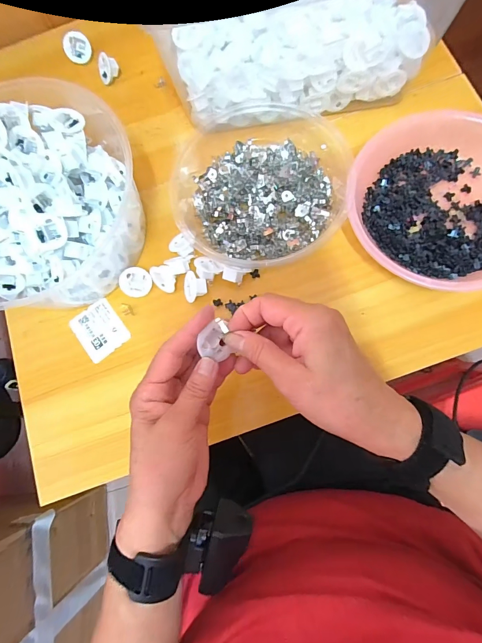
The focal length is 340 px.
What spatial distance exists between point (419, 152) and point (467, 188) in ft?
0.211

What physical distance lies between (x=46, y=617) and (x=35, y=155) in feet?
2.311

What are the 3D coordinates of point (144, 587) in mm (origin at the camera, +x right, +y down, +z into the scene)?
(-65, 178, 226)

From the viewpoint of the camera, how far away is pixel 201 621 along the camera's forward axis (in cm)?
27.5

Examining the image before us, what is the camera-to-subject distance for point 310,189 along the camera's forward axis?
0.370 metres

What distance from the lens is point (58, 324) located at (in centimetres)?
37.4

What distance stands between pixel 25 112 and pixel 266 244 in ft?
0.885

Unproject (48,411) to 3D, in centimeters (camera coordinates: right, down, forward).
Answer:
(-20.3, 9.4, 35.5)

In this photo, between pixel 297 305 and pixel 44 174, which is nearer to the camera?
pixel 297 305

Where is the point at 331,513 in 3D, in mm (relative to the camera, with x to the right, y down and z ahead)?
(91, 192, 339)

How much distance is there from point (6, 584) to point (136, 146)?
65.2 cm

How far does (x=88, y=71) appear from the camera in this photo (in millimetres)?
458

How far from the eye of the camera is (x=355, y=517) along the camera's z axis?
328 mm

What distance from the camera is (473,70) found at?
84.3 cm

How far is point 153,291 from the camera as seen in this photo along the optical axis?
372mm

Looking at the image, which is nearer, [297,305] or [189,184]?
[297,305]

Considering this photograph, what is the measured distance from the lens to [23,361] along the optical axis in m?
0.366

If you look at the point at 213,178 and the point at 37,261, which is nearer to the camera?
the point at 37,261

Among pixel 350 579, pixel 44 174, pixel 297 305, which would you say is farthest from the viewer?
pixel 44 174

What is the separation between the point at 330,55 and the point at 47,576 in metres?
0.862

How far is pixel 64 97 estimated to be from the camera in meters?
0.342

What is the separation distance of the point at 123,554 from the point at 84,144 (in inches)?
14.13

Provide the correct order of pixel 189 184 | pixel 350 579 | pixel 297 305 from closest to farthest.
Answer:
pixel 297 305 → pixel 350 579 → pixel 189 184
